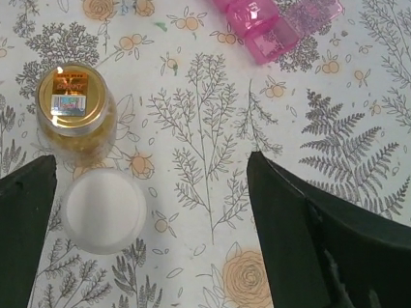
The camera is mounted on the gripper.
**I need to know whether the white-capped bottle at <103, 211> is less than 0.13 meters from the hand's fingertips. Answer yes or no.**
Yes

